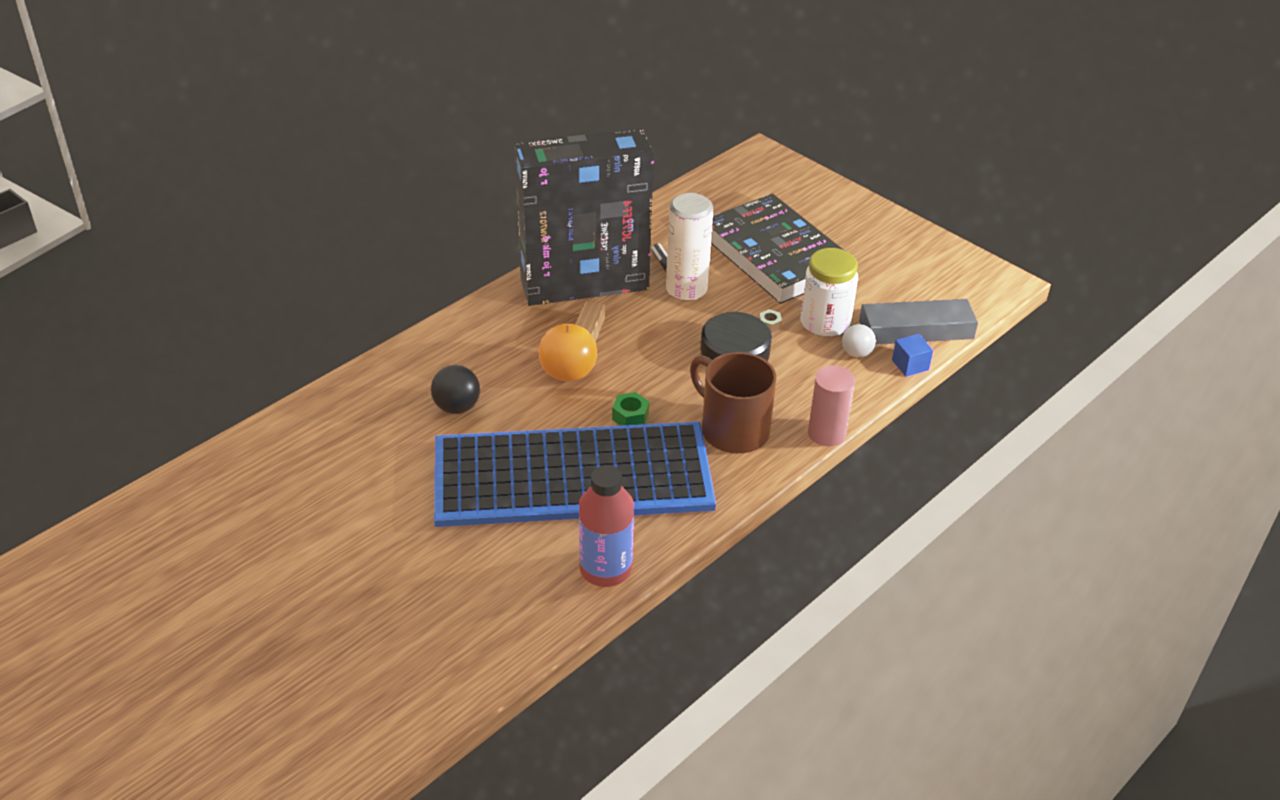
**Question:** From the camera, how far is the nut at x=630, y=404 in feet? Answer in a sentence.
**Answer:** The distance between the camera and the nut at x=630, y=404 comes out to 5.3 feet.

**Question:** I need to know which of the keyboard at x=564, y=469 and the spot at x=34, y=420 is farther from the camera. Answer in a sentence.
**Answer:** Between the keyboard at x=564, y=469 and the spot at x=34, y=420, the more distant from the lens is the spot at x=34, y=420.

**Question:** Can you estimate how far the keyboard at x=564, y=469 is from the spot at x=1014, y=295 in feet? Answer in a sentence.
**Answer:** distance from the spot at x=1014, y=295 to the keyboard at x=564, y=469 is roughly 2.2 feet

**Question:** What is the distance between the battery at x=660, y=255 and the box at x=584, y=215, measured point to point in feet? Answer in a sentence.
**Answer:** The straight-line distance between the battery at x=660, y=255 and the box at x=584, y=215 is 0.6 feet.

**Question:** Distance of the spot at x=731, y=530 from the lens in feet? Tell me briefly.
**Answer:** The spot at x=731, y=530 is at a depth of 4.9 feet.

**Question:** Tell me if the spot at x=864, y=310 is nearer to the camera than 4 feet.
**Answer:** no

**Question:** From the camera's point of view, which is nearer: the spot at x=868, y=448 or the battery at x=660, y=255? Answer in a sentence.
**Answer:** The nearer to the camera, of the spot at x=868, y=448 and the battery at x=660, y=255, is the battery at x=660, y=255.

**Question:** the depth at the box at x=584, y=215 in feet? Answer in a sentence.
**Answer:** Measured from the camera, the box at x=584, y=215 is 5.6 feet away.

